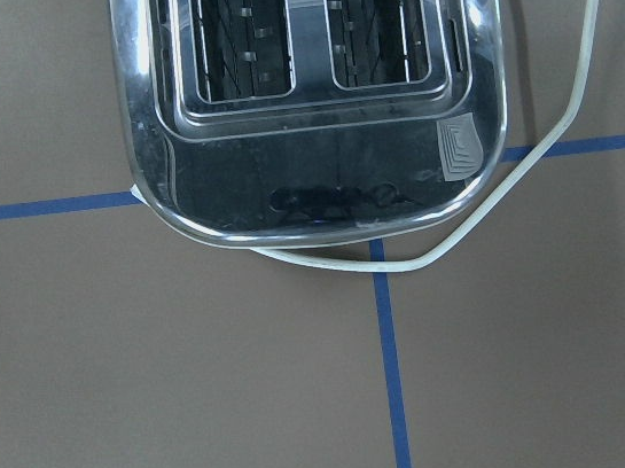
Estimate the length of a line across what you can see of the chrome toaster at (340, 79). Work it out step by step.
Real size ≈ 15.1 cm
Edges: (119, 89), (503, 72)
Size in pixels = √((503 − 119)² + (89 − 72)²) = 384 px
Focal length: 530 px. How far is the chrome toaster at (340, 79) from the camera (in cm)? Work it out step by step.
Distance from the camera = focal length × real size ÷ size in pixels = 530 × 15.1 ÷ 384 = 20.8 cm
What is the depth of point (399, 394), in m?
0.373
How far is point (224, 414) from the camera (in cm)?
37.2
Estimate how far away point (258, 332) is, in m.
0.377
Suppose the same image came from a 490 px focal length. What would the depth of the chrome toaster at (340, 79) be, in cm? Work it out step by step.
Distance from the camera = focal length × real size ÷ size in pixels = 490 × 15.1 ÷ 384 = 19.3 cm
